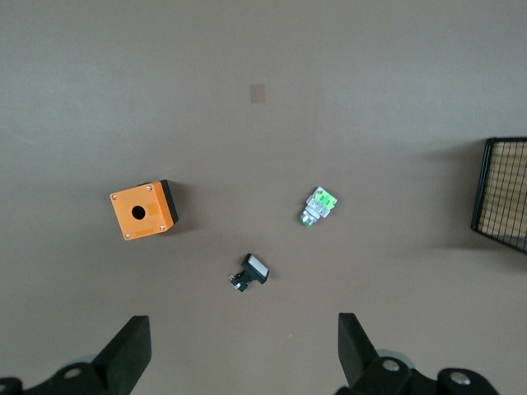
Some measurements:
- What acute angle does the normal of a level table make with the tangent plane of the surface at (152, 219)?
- 89 degrees
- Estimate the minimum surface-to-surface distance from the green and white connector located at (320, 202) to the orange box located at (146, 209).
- 20.3cm
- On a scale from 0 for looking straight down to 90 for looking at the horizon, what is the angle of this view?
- 10 degrees
